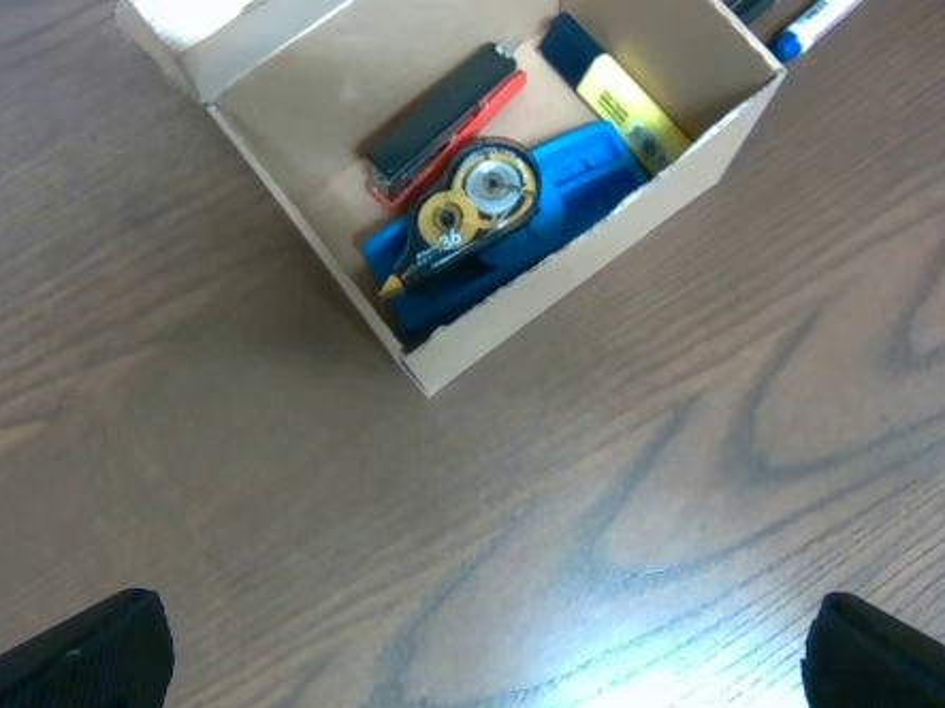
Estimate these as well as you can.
Pushing the yellow highlighter at 615,97 leftward: does that bring it nearer the image centre?
yes

Was the camera aimed too far right to have the cardboard at 301,71 centred?
yes

Which side of centre would the cardboard at 301,71 appear on in a copy of this photo wrongly mirrored left-to-right twice, left or right?
left

